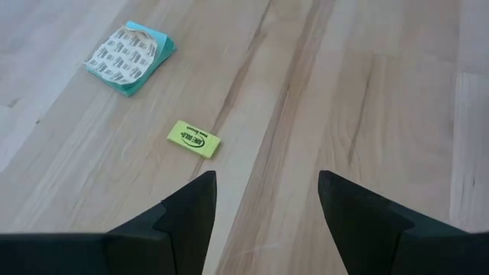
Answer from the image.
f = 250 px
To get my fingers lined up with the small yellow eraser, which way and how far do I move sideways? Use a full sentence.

Lining my fingers up with the small yellow eraser takes a sideways move of 6.2 cm left.

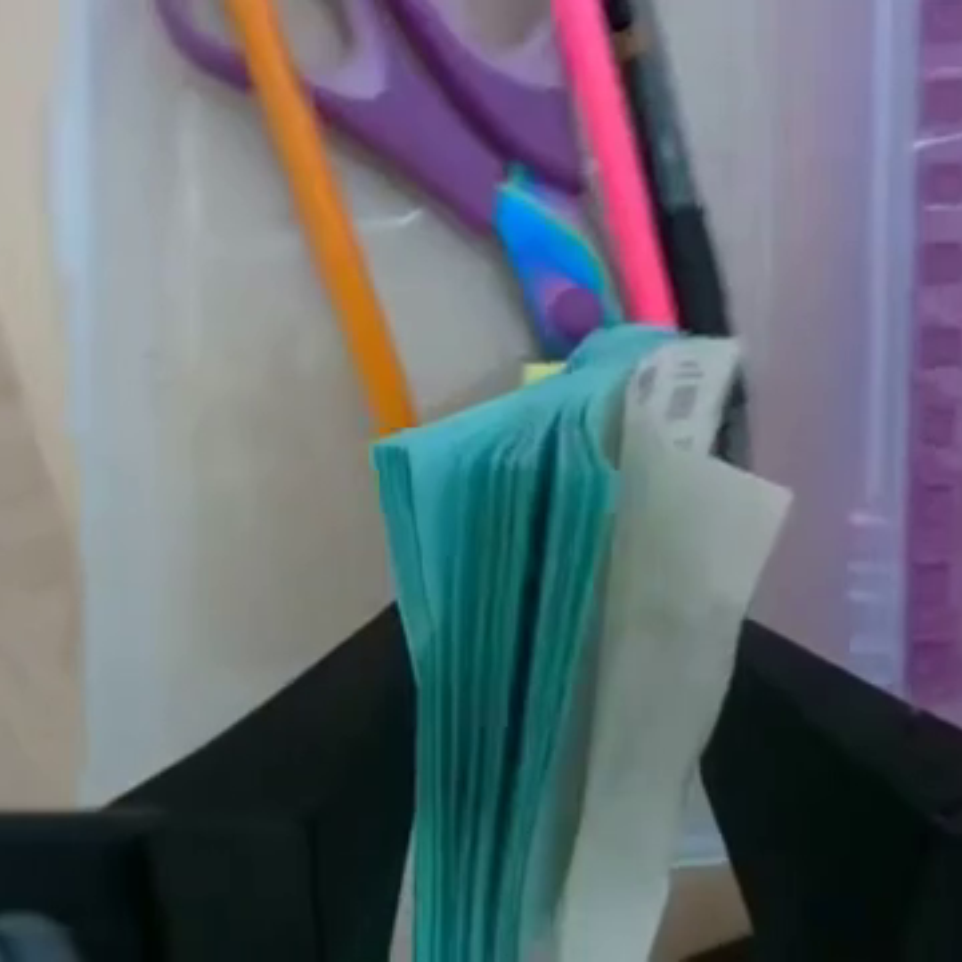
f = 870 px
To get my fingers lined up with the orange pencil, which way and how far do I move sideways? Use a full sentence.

Lining my fingers up with the orange pencil takes a sideways move of 4.3 cm left.

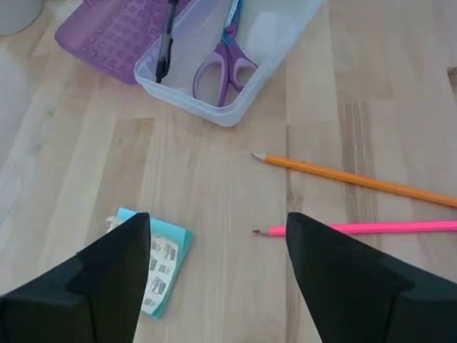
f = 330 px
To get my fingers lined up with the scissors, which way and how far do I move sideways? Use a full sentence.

Lining my fingers up with the scissors takes a sideways move of 2.9 cm right.

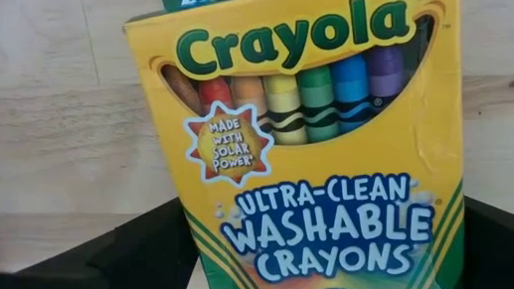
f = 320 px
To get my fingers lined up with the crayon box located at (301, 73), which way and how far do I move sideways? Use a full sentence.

Lining my fingers up with the crayon box takes a sideways move of 0.8 cm left.

